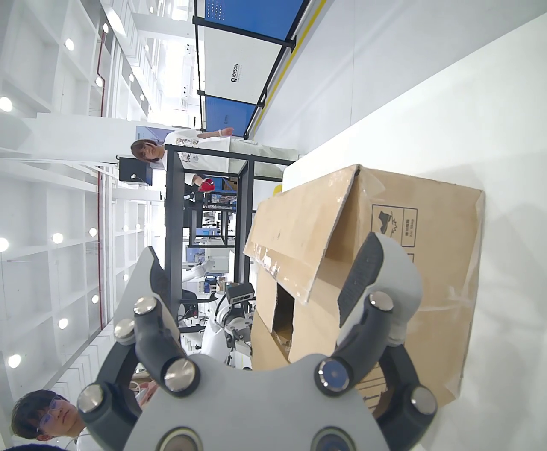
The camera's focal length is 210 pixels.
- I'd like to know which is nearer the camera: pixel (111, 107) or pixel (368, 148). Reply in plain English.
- Pretty sure it's pixel (368, 148).
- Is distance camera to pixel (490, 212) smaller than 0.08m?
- Nope
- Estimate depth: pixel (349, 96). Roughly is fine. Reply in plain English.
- Close to 1.3m.
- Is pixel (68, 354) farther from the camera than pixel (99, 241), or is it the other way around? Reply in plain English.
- Pixel (99, 241), by depth.
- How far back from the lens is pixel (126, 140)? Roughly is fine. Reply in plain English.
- Depth: 3.3m.
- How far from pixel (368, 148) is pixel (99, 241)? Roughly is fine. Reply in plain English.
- Somewhere around 5.8m.
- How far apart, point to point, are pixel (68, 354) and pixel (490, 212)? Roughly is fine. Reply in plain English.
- roughly 5.8m
